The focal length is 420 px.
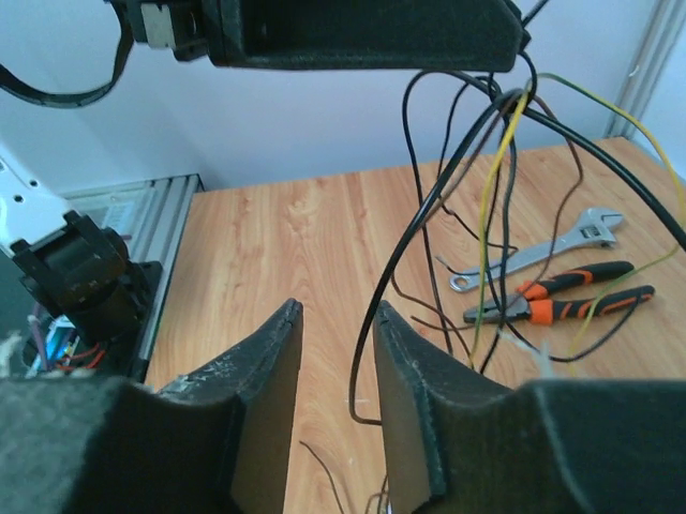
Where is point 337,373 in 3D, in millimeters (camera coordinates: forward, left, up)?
(414, 3, -118)

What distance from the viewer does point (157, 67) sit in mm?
581

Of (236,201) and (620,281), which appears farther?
(236,201)

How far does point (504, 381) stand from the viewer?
0.39 m

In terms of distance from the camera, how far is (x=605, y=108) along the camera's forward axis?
69.1 centimetres

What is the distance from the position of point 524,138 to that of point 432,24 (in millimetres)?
668

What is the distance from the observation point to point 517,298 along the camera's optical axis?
1.442 feet

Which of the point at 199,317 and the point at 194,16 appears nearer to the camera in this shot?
the point at 194,16

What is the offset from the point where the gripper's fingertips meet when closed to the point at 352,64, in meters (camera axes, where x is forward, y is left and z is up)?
(-0.027, -0.010, 0.075)

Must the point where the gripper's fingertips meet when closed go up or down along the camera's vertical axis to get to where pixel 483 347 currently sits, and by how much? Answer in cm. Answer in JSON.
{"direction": "down", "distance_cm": 7.5}

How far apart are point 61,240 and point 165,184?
0.34 meters

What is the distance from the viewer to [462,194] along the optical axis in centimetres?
60.4

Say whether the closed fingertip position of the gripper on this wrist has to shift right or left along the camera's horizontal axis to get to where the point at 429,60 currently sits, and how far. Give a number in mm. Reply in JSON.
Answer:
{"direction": "right", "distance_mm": 33}

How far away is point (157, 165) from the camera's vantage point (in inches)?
27.22

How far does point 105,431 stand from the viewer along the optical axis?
3.2 cm

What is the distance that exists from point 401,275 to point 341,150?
28.2 cm

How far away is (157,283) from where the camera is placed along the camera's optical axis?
0.52 m

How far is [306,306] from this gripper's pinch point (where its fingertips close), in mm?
333

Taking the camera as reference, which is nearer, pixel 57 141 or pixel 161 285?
pixel 161 285

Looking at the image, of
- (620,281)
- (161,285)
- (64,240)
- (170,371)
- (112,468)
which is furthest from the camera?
(161,285)

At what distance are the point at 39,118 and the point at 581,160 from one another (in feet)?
2.70

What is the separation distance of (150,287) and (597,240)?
0.54 metres

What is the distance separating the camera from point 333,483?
0.34 meters

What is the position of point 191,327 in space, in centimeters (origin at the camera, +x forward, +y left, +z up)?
(47.2, 16.9, -8.3)

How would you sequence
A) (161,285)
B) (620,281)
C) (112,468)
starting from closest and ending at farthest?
(112,468) → (620,281) → (161,285)

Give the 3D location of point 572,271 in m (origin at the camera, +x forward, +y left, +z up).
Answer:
(0.451, -0.254, -0.019)

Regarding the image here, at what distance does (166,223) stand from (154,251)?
61mm
